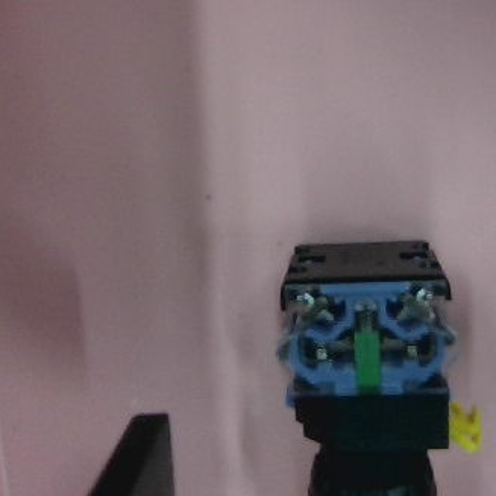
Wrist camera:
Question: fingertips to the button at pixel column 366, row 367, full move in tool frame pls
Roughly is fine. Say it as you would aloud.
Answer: Zero centimetres left, then two centimetres up, then one centimetre back.

